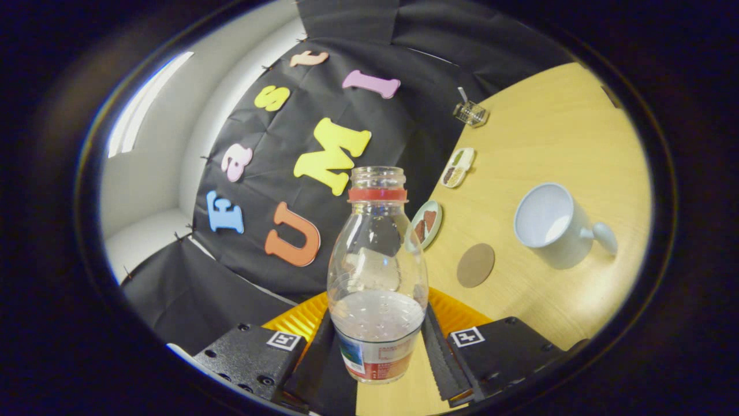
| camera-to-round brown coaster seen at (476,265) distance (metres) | 0.300 |
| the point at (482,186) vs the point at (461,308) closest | point at (461,308) |
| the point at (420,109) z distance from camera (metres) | 0.749 |
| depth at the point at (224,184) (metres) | 0.893 |
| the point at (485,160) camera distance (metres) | 0.462 |
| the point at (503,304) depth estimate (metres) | 0.187 |
